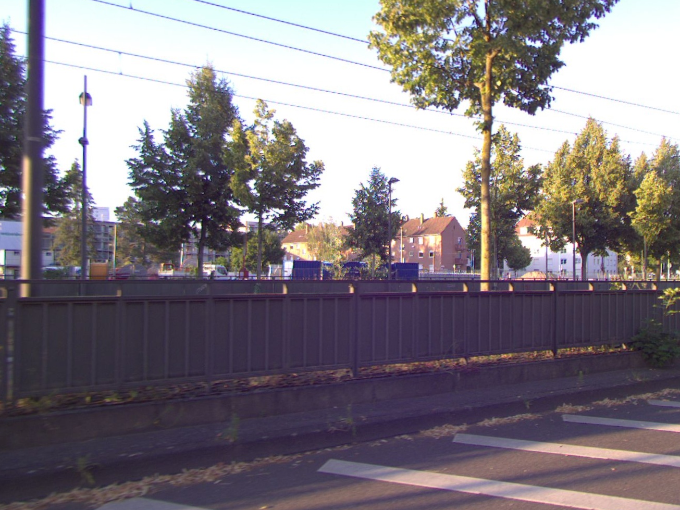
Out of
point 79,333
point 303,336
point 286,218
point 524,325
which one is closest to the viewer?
point 79,333

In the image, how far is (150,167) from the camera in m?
26.9

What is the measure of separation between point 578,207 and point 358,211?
17779 mm

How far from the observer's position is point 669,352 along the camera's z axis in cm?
667

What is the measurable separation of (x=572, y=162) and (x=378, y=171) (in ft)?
56.1

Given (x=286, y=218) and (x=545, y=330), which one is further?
(x=286, y=218)

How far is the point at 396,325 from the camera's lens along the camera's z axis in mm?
5450

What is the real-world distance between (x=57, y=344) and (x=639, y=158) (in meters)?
50.5

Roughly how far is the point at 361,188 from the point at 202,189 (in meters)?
9.61

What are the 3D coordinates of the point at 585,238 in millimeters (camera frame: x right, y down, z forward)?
(20218, -1295, 40480)

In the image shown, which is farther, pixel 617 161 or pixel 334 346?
pixel 617 161

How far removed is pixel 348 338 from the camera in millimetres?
5212

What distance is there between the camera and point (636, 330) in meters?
6.89

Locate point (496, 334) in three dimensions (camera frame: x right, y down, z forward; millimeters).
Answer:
(1881, 920, 5992)

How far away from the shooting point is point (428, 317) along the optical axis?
5.63 m

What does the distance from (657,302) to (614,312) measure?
3.16 feet

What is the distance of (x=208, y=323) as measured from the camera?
4.69 metres

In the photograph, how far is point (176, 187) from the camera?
88.1ft

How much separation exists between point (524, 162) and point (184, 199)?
1683 cm

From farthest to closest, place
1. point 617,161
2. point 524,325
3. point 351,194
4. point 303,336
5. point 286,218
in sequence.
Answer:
1. point 617,161
2. point 351,194
3. point 286,218
4. point 524,325
5. point 303,336

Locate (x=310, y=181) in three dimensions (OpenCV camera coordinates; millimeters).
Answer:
(-976, -2463, 18032)

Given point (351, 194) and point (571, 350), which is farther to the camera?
point (351, 194)

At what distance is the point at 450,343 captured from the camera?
18.7 ft
